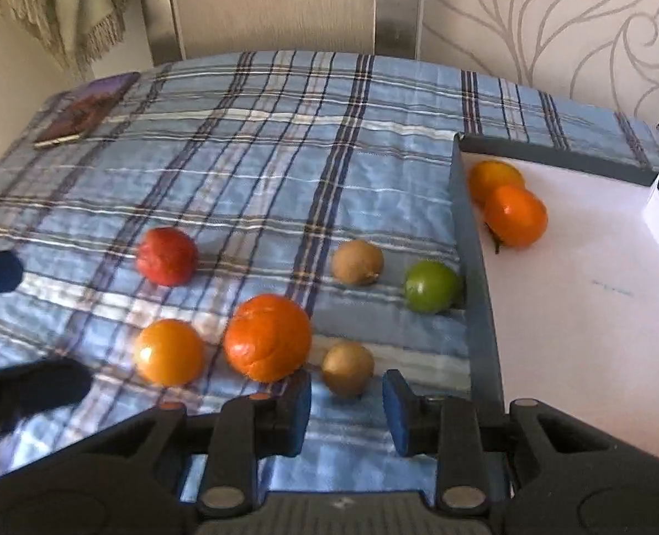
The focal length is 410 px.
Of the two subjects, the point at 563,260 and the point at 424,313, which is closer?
the point at 424,313

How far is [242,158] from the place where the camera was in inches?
11.98

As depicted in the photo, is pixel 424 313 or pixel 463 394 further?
pixel 424 313

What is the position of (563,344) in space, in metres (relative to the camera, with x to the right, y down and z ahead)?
(0.119, 0.039, 0.182)

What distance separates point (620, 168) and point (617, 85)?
1.125 feet

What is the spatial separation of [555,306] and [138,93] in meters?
0.46

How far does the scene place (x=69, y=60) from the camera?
0.43 meters

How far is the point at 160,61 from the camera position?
20.85 inches

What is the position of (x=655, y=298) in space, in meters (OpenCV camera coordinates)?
(0.204, 0.018, 0.197)

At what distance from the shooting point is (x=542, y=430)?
2.76 inches

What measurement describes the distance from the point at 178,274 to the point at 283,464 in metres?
0.11

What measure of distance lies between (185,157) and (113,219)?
8.2 cm

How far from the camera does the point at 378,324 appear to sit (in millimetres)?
199

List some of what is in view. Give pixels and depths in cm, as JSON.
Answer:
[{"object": "yellow-orange fruit", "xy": [170, 351], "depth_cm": 16.6}, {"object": "red fruit", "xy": [167, 256], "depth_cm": 20.4}, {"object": "blue plaid cloth", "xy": [239, 161], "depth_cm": 30.1}, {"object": "grey-walled box", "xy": [482, 327], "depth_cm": 15.7}, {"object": "green fruit", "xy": [432, 286], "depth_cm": 19.2}, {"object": "small brown fruit", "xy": [348, 369], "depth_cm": 16.5}]

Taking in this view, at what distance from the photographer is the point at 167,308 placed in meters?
0.21

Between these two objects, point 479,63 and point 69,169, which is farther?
point 479,63

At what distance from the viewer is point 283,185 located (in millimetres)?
277

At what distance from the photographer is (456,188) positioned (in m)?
0.24
